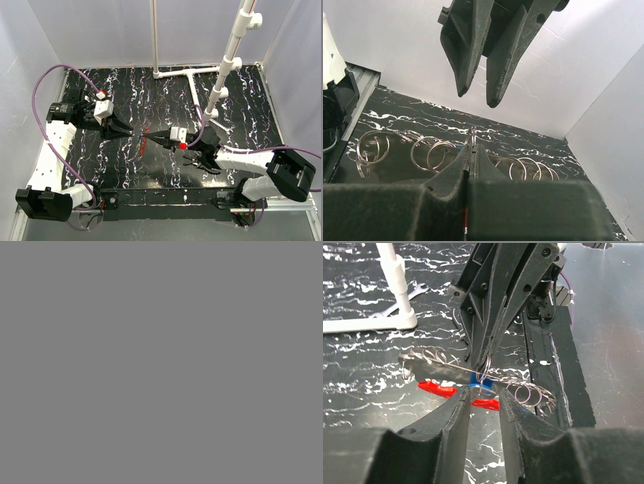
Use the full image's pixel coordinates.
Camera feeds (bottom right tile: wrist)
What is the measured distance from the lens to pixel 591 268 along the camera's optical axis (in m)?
0.680

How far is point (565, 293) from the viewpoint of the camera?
61.1 centimetres

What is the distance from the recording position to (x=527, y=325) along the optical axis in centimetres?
55.4

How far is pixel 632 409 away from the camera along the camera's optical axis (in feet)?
1.481

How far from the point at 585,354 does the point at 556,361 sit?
8.0 cm

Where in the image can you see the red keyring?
(438,389)

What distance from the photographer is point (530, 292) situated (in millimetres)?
190

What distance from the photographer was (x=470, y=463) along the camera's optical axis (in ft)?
1.267

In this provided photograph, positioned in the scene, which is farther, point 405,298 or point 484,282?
point 405,298

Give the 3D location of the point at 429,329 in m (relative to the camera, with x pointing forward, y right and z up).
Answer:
(0.533, -0.131, 0.081)

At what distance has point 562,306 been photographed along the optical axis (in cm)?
59.2

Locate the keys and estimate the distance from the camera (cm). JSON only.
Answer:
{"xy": [439, 372], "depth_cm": 19.8}

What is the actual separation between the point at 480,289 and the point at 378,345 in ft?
1.247

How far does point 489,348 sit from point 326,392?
0.424 meters

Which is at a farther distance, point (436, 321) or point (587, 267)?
point (587, 267)

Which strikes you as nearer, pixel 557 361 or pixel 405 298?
pixel 405 298

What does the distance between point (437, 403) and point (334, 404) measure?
7.99 inches

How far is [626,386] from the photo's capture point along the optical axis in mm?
476

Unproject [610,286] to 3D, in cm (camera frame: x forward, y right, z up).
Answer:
(64.2, 38.3, 23.0)
